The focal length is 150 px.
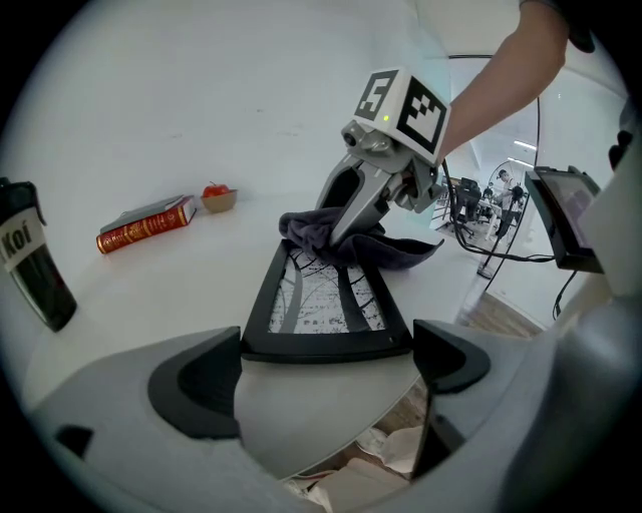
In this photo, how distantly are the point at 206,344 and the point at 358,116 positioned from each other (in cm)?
21.4

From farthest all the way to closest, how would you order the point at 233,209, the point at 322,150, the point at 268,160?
the point at 322,150, the point at 268,160, the point at 233,209

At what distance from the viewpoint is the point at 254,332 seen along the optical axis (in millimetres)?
93

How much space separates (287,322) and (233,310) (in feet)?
0.188

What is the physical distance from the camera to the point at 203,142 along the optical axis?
0.341 m

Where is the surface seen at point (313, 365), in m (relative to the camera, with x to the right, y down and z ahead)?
(-0.006, 0.073, 0.087)

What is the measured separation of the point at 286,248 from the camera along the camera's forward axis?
0.625 ft

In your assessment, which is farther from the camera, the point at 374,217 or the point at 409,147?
the point at 374,217

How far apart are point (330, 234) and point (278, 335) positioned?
0.383ft

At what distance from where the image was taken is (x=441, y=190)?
0.164 metres

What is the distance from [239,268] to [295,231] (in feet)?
0.275

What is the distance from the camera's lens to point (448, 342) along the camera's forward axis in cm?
6.2

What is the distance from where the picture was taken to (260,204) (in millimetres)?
448

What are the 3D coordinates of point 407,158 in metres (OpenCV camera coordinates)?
(0.073, -0.084, 0.108)

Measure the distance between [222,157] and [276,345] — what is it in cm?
58.5

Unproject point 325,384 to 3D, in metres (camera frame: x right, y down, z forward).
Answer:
(0.001, 0.079, 0.076)

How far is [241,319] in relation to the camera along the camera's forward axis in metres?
0.114

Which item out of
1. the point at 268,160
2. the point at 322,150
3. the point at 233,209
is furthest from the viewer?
the point at 322,150

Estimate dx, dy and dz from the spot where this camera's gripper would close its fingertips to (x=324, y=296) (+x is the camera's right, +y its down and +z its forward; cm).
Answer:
(-0.7, -1.7, 2.0)

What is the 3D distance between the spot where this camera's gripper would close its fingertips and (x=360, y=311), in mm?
25

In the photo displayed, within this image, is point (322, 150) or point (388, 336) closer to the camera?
point (388, 336)

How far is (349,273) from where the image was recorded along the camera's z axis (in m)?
0.159

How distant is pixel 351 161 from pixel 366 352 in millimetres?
199

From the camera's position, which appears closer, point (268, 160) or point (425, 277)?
point (425, 277)

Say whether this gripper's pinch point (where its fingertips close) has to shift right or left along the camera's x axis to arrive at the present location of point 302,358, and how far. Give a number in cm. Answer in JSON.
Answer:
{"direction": "left", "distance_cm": 2.1}

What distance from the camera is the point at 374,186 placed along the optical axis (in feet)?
0.437

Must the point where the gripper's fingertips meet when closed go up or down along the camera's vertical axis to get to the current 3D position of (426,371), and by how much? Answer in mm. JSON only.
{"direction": "down", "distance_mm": 25}
